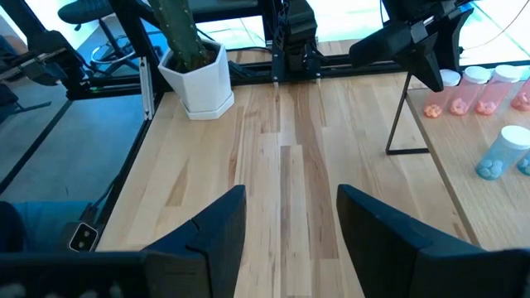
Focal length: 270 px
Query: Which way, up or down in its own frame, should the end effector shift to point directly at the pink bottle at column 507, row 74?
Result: Up
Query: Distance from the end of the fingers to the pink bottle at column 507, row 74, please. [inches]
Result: 13.9 inches
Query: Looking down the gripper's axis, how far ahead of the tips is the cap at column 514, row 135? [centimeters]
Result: 14.8 centimeters
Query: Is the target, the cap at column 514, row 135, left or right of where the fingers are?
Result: Right
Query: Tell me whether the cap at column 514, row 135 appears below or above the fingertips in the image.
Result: Above
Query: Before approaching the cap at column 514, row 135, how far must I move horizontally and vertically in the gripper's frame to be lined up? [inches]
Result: Right 8.8 inches; down 0.9 inches
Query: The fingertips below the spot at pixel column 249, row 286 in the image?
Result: No
